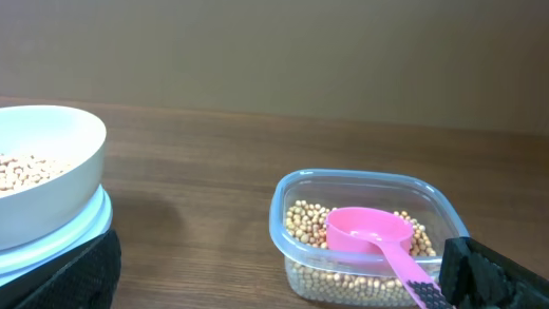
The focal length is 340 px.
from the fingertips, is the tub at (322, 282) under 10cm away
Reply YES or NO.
NO

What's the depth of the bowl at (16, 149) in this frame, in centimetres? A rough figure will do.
about 35cm

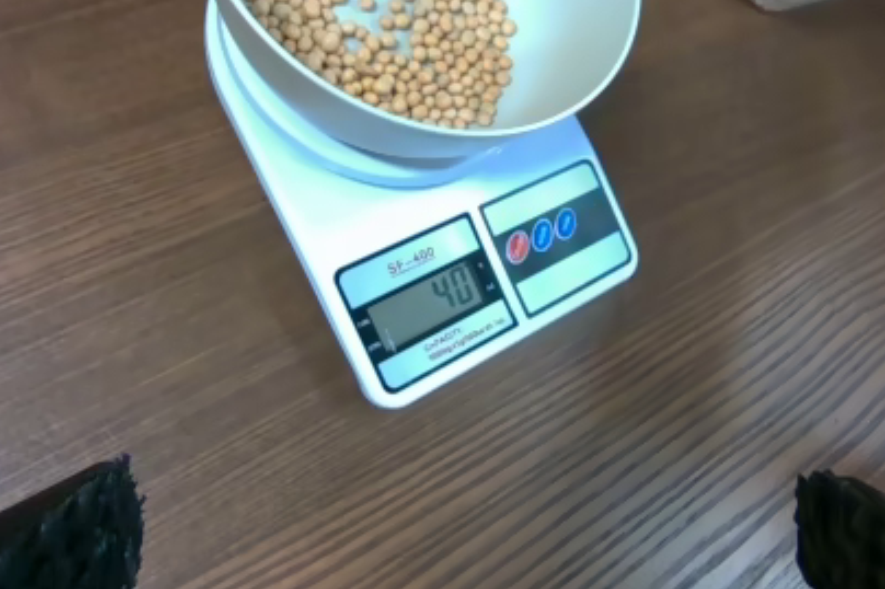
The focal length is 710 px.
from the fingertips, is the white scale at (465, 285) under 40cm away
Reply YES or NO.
YES

